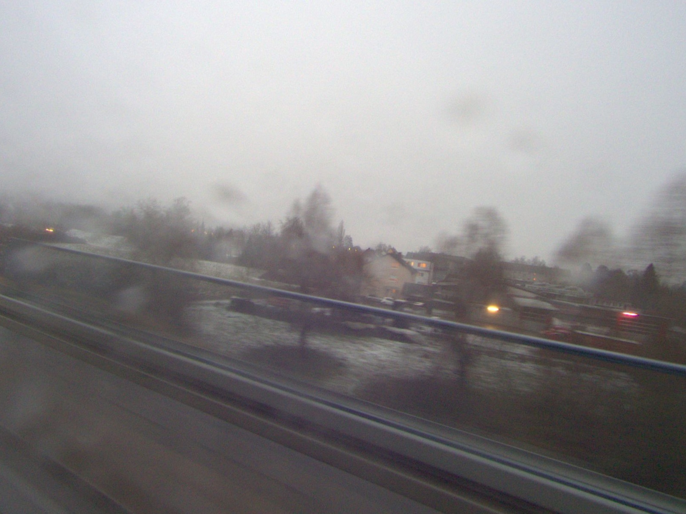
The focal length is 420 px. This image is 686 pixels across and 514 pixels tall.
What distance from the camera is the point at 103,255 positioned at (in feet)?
17.7

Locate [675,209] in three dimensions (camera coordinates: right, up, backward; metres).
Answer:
(15.85, 2.19, -20.83)

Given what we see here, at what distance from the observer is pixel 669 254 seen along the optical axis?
747 inches

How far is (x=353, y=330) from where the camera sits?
3.53m

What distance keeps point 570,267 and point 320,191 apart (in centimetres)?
2198

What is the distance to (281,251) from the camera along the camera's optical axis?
130 ft

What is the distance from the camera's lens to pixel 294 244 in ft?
126

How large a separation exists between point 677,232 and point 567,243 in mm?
11156

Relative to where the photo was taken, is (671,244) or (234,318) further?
(671,244)

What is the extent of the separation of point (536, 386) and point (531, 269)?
4193 millimetres

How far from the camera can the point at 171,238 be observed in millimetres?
23866

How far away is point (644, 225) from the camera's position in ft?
70.7

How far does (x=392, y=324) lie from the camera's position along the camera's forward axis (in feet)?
11.0

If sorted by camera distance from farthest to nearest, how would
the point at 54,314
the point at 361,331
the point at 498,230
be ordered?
the point at 498,230, the point at 54,314, the point at 361,331

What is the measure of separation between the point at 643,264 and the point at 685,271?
330 centimetres

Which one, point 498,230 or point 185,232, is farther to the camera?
point 185,232

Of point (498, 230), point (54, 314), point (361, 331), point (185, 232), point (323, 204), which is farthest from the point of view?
point (185, 232)

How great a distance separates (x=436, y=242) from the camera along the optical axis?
36327 millimetres

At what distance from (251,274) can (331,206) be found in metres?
37.3

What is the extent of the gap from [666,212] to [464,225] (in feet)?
49.3

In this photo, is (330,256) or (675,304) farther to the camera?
(330,256)

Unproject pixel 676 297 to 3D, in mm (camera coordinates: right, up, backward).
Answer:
(15352, -1799, -19990)

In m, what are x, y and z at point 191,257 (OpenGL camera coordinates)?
(-16.18, -0.06, -44.48)
